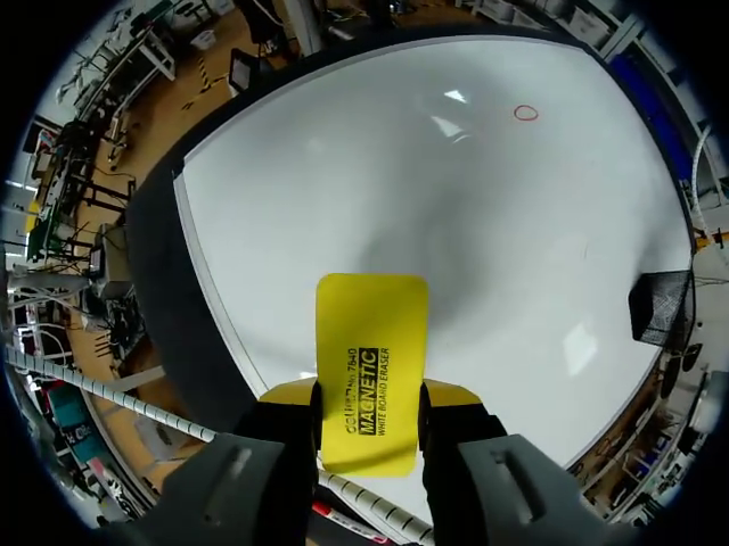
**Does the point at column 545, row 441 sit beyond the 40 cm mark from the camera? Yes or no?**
No.

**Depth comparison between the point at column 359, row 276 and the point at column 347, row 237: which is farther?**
The point at column 347, row 237.

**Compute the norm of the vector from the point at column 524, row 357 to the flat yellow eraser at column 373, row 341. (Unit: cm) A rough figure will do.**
16 cm.

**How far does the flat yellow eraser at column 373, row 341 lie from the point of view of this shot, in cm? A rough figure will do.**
9 cm.

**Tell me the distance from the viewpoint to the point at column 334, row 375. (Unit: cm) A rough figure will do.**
9 cm.

